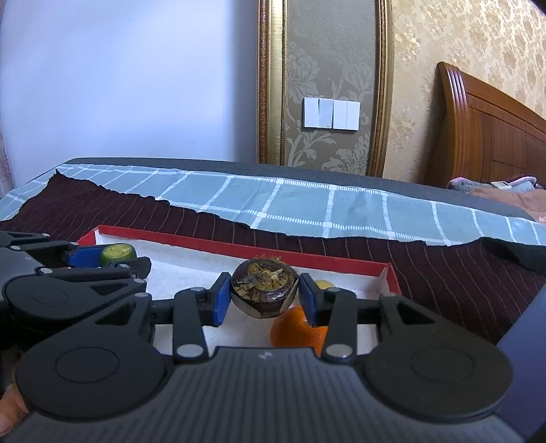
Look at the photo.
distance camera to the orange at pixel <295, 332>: 0.153 m
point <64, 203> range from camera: 0.379 m
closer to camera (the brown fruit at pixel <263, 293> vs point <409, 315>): Point <409, 315>
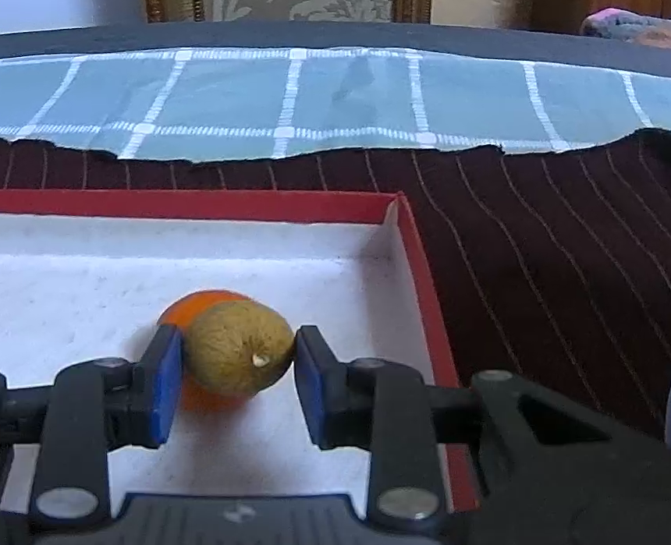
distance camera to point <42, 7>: 0.716 m
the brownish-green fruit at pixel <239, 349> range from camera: 0.135 m
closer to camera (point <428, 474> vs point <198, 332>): Point <428, 474>
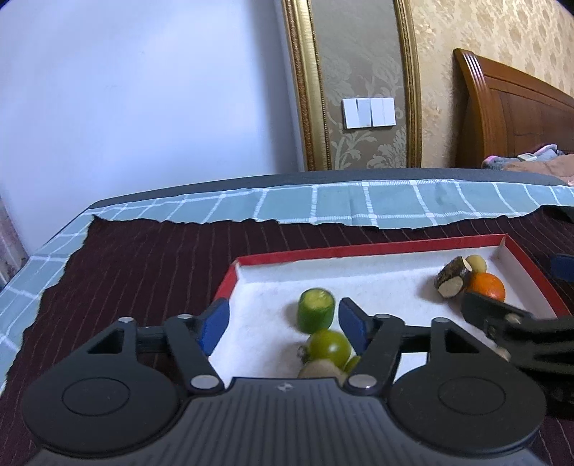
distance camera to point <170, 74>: 0.650 m
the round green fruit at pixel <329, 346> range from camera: 0.176 m
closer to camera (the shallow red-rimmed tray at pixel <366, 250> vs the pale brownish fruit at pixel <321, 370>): The pale brownish fruit
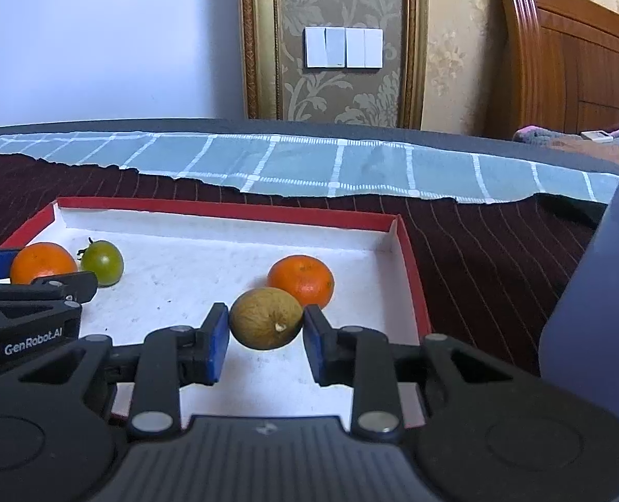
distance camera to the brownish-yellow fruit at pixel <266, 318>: 0.133 m
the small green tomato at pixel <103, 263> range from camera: 0.254 m
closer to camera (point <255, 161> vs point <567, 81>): Point <255, 161>
